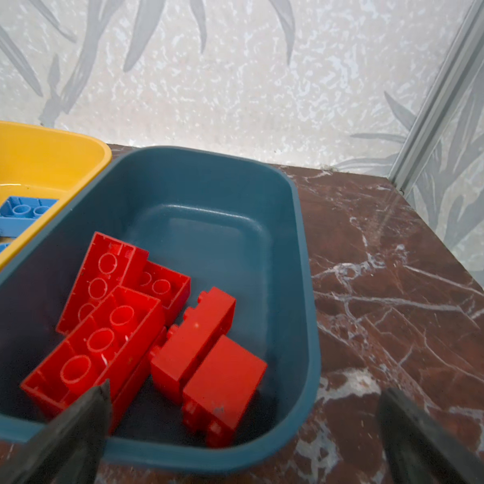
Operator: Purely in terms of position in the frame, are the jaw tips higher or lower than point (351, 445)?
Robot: higher
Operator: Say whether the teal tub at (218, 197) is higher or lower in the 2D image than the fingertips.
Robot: higher
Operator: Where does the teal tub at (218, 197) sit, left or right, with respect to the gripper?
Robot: left
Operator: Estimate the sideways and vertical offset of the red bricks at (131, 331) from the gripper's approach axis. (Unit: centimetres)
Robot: 5.8 cm to the left / 2.0 cm down
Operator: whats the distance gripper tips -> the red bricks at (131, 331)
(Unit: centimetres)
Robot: 8.0 cm
